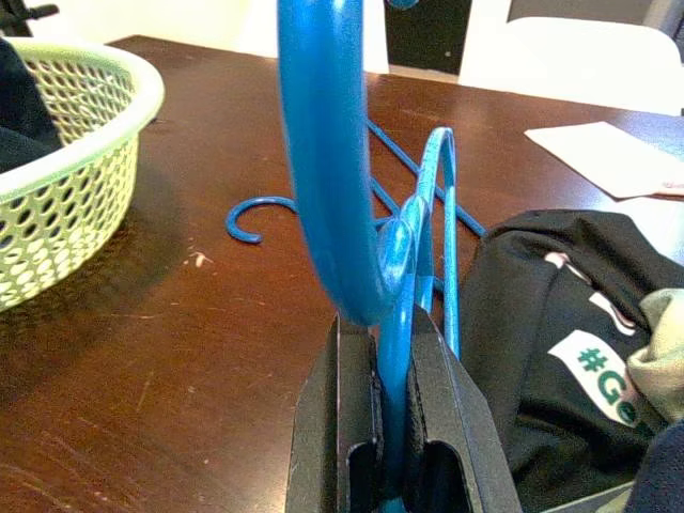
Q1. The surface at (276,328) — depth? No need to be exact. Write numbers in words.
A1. Twenty-five centimetres.

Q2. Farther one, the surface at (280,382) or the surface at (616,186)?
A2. The surface at (616,186).

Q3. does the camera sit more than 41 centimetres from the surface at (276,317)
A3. No.

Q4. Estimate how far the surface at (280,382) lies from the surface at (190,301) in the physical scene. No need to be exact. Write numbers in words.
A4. Eight centimetres.

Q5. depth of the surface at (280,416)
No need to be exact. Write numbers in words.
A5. Twenty-one centimetres.

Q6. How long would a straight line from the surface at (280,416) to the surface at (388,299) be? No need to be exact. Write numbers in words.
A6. Seventeen centimetres.

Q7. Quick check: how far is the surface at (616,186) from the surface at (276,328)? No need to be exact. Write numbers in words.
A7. Thirty centimetres.

